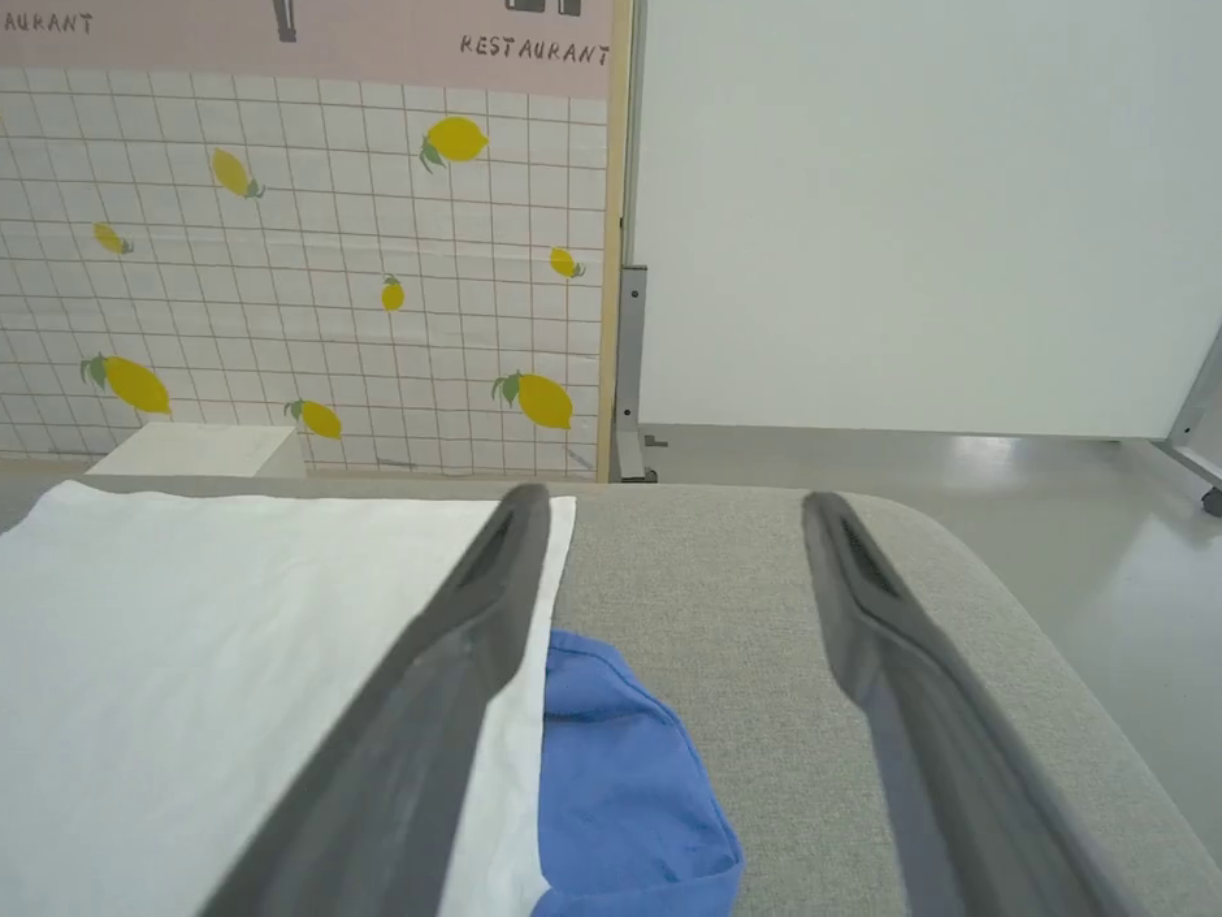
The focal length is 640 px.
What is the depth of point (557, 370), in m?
0.957
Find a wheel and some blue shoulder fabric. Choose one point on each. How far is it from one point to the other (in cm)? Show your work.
Wheel: at (1221, 502), depth ~ 122.6 cm
Blue shoulder fabric: at (637, 843), depth ~ 25.0 cm
Difference in the image plane ~ 112.2 cm
Depth difference = 122.6 - 25.0 = 97.6 cm
Total distance = sqrt(difference in the image plane**2 + depth difference**2) = sqrt(112.2**2 + 97.6**2) = 148.7 cm
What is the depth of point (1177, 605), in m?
1.034
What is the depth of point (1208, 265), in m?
1.126
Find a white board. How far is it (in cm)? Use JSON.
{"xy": [967, 177], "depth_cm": 101.6}
